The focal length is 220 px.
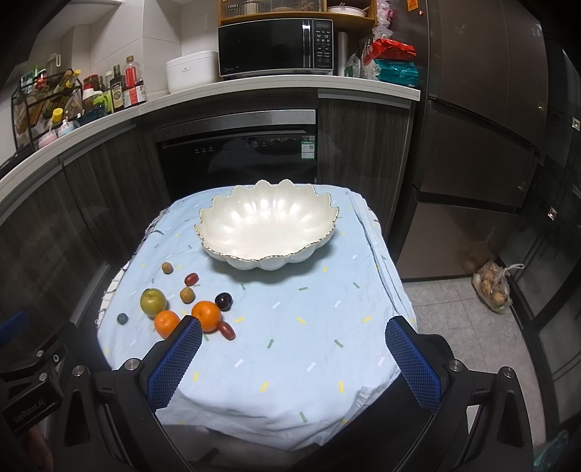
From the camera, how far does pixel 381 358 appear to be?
0.876 ft

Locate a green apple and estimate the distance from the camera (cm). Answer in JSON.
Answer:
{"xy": [153, 301], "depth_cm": 30.2}

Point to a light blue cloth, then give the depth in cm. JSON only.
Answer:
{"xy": [308, 326], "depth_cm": 31.4}

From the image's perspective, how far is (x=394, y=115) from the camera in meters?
0.579

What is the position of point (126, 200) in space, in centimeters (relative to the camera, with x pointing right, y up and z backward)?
(-55.2, 16.8, -58.1)

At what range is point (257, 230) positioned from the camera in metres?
0.487

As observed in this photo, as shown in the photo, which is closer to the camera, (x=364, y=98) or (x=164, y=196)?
(x=364, y=98)

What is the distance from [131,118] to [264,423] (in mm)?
868

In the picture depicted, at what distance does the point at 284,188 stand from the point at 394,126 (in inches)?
17.48

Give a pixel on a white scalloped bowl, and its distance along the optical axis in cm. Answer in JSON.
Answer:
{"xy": [267, 223], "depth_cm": 50.8}

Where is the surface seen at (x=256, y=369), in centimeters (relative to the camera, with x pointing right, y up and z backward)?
(-4.8, -15.6, -26.5)

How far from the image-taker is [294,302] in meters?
0.349

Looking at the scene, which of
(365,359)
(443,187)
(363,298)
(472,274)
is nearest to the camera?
(365,359)

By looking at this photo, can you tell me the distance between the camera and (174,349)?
7.7 centimetres

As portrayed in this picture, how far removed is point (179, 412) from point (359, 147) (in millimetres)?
820

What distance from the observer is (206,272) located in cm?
40.1

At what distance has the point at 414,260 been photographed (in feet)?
2.794

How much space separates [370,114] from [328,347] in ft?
2.191

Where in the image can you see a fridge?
(490, 127)

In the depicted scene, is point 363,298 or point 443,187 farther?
point 443,187

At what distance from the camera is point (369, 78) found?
0.605 metres
